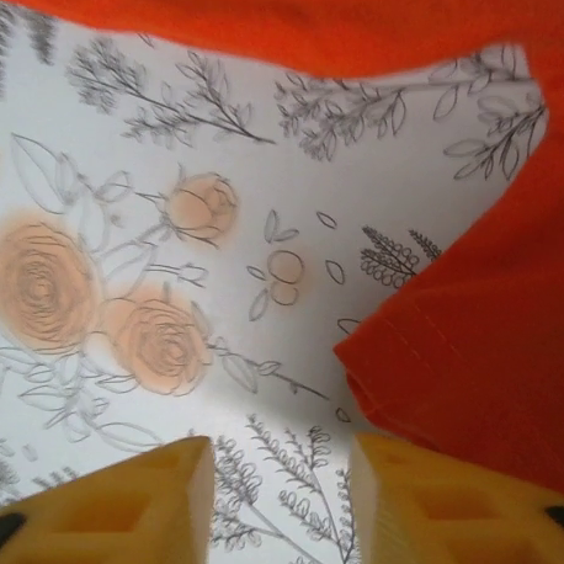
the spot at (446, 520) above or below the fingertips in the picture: below
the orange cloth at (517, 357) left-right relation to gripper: right
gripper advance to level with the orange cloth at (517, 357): 0.009 m
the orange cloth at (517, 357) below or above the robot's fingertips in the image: above
